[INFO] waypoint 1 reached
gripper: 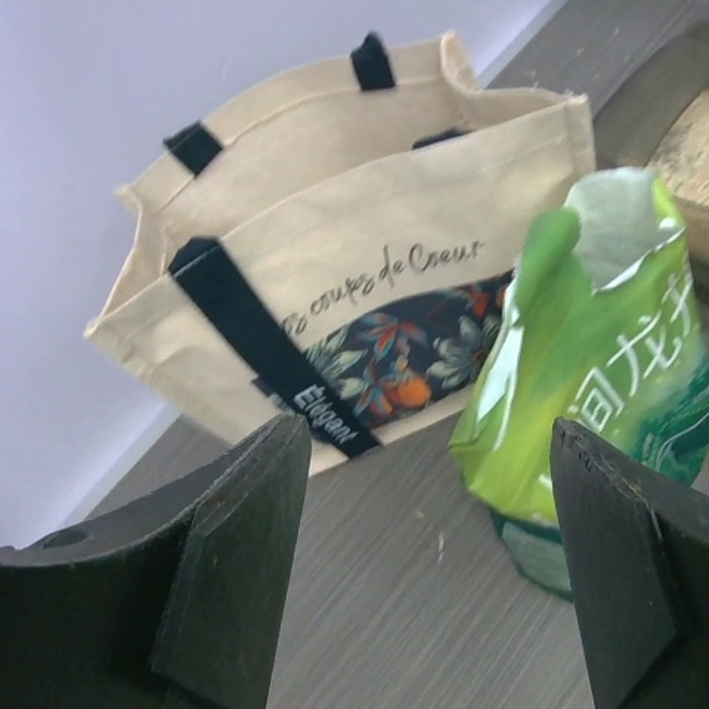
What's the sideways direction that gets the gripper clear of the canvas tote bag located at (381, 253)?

right

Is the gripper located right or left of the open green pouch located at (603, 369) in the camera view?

left

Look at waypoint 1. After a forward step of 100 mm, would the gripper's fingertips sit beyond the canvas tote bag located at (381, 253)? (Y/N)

N

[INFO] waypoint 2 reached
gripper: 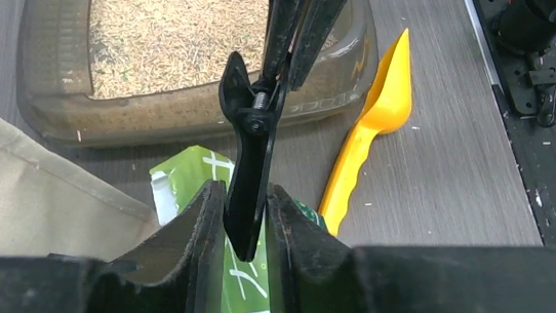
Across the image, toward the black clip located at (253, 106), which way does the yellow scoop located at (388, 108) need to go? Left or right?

left

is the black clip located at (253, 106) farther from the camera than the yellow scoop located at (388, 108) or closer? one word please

closer

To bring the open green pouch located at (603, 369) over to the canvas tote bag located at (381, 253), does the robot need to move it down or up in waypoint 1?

up

